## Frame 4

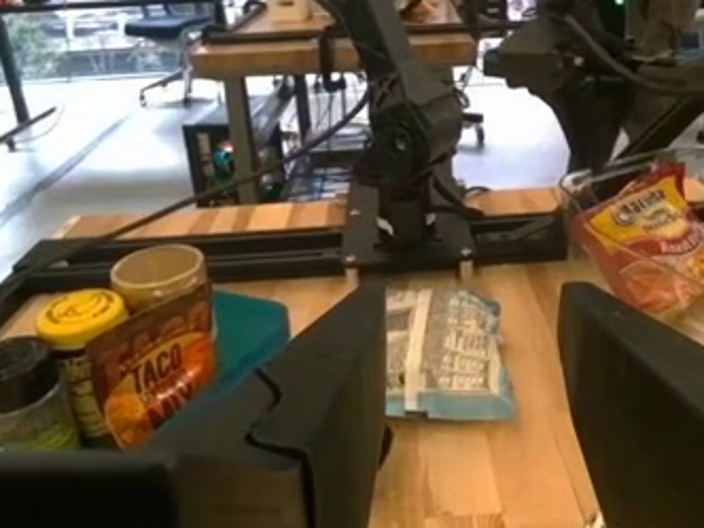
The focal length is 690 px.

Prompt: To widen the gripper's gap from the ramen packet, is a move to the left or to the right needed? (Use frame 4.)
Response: left

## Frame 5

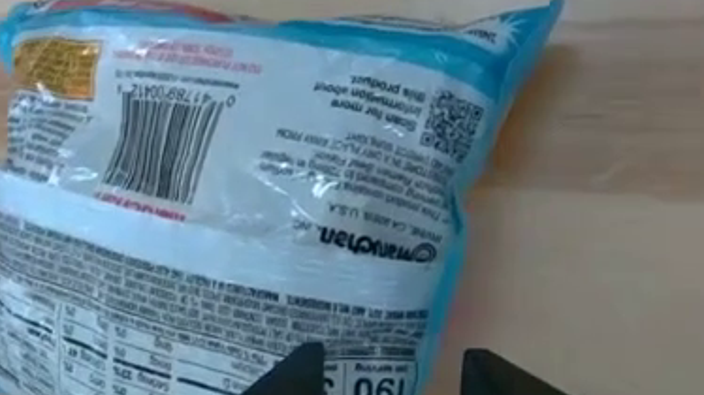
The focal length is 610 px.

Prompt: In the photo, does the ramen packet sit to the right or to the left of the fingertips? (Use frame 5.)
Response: left

